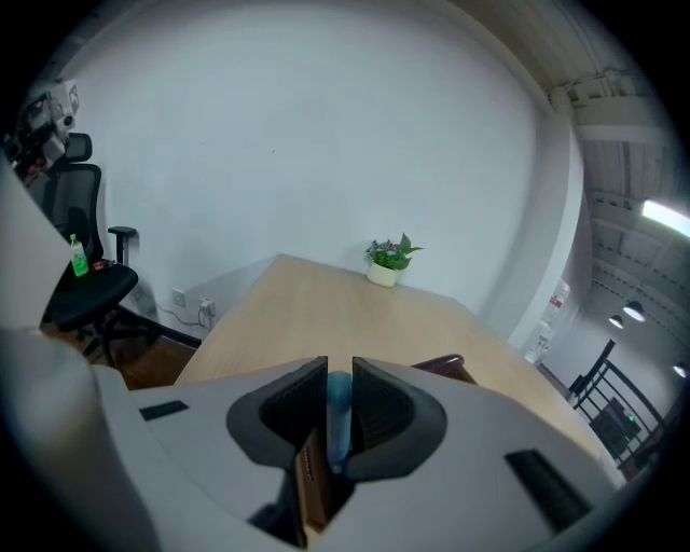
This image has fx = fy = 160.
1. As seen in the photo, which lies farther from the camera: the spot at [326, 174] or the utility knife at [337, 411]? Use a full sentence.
As for the spot at [326, 174] and the utility knife at [337, 411], the farther away is the spot at [326, 174].
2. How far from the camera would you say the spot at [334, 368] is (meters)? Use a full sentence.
The spot at [334, 368] lies at roughly 0.225 m from the camera.
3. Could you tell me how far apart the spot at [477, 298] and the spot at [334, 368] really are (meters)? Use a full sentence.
From the spot at [477, 298] to the spot at [334, 368] it is 1.119 m.
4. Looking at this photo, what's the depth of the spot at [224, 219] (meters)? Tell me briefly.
The spot at [224, 219] is at a depth of 0.577 m.
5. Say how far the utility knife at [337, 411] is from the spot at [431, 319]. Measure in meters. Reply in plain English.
Straight-line distance, the utility knife at [337, 411] to the spot at [431, 319]: 0.508 m.
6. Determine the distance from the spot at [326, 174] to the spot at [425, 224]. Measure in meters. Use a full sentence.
The real-world distance between the spot at [326, 174] and the spot at [425, 224] is approximately 0.483 m.
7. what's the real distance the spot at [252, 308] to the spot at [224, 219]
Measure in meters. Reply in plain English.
Straight-line distance, the spot at [252, 308] to the spot at [224, 219]: 0.531 m.
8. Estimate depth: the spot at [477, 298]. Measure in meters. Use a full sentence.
Seen from the camera, the spot at [477, 298] lies at a depth of 0.899 m.
